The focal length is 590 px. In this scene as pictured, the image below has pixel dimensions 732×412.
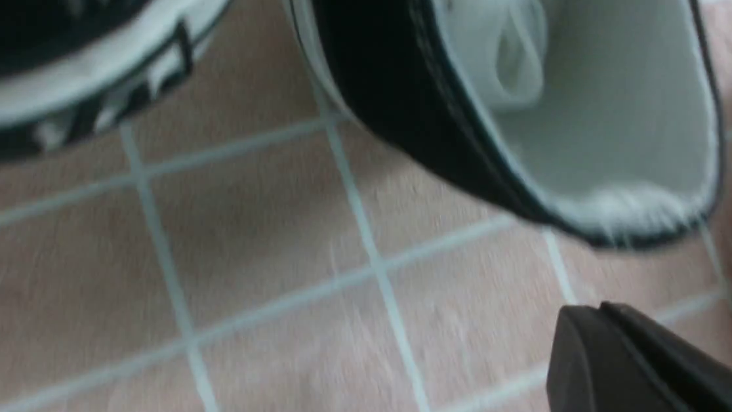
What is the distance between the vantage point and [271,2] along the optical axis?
15.8 centimetres

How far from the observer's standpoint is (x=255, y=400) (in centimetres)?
14.1

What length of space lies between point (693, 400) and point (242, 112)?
4.54 inches

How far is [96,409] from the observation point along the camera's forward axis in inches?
5.29

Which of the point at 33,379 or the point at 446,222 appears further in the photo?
the point at 446,222

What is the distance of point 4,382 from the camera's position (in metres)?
0.13

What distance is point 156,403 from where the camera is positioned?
13.7 centimetres

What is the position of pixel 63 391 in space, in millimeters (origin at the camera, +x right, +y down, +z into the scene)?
(-68, 42, 134)

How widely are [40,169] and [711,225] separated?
0.18 meters

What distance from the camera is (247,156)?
0.493 feet

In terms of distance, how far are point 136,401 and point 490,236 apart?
0.316 ft

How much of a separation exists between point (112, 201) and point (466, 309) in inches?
3.63

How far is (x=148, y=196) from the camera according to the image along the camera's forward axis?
0.14 metres

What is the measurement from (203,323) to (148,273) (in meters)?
0.02

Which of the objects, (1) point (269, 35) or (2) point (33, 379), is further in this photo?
(1) point (269, 35)

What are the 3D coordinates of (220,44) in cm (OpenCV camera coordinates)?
(-3.8, -4.2, 15.4)

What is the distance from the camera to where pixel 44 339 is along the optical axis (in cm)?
13.6

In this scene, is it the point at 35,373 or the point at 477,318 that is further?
the point at 477,318

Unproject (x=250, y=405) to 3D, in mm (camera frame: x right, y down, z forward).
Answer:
(-27, 47, 140)

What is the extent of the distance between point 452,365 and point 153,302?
0.07m

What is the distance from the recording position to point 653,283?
0.17 meters
